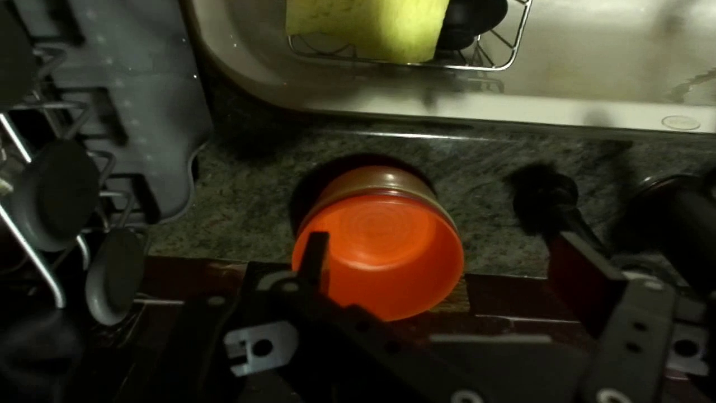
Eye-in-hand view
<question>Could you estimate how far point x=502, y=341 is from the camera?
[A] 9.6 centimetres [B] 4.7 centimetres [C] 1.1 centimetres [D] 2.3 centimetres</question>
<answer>A</answer>
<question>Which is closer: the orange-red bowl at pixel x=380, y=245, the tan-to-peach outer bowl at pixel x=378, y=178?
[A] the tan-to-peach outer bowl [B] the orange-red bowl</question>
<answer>A</answer>
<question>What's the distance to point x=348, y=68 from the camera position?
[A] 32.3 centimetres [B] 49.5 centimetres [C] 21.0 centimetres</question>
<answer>A</answer>
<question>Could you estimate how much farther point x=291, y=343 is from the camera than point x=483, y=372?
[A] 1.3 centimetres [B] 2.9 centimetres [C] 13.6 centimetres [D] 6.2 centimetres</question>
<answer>B</answer>
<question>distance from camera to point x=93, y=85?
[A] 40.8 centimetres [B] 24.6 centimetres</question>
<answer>B</answer>
